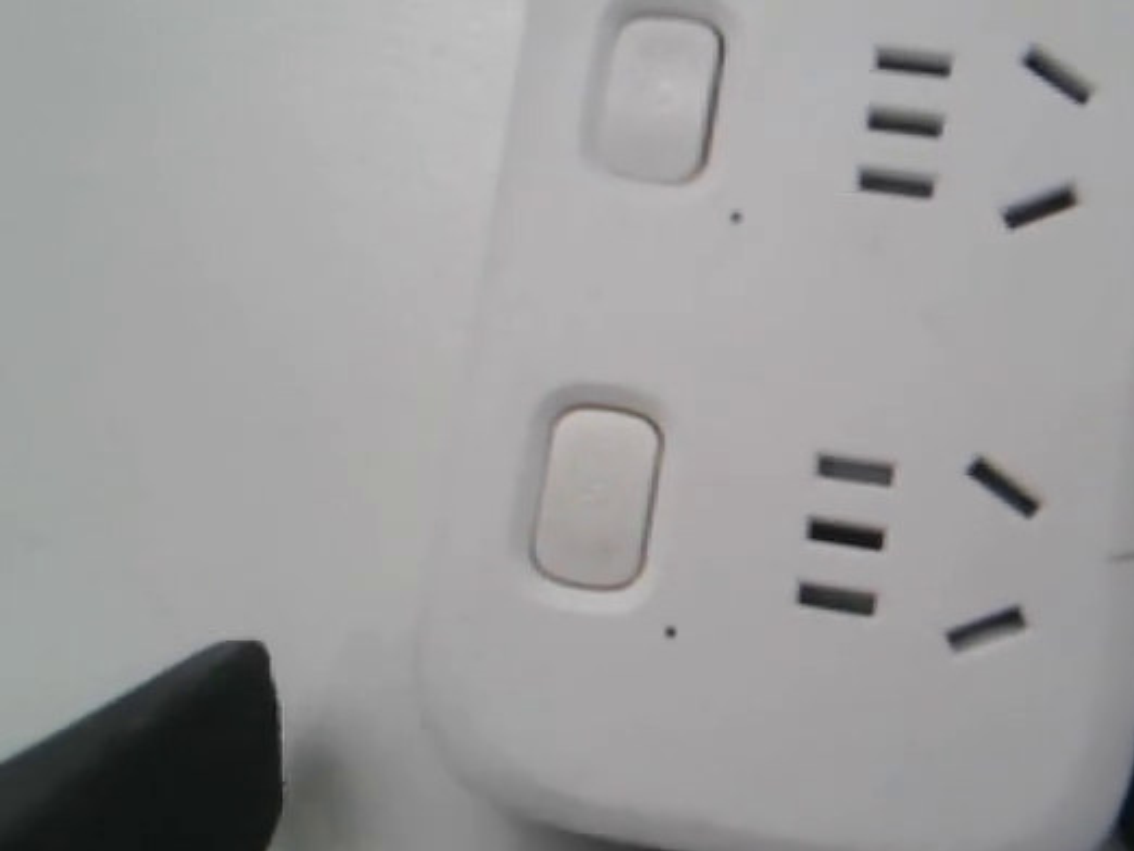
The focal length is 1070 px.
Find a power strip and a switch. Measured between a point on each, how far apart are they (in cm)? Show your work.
Power strip: pixel (798, 569), depth ≈ 9.8 cm
Switch: pixel (663, 64), depth ≈ 10.7 cm
Offset in the image plane ≈ 5.1 cm
Depth offset = 10.7 - 9.8 = 0.9 cm
Straight-line distance = √(offset in the image plane² + depth offset²) = √(5.1² + 0.9²) = 5.2 cm
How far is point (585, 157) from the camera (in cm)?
10.6
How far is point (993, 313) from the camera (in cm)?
10.1
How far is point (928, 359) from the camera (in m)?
0.101
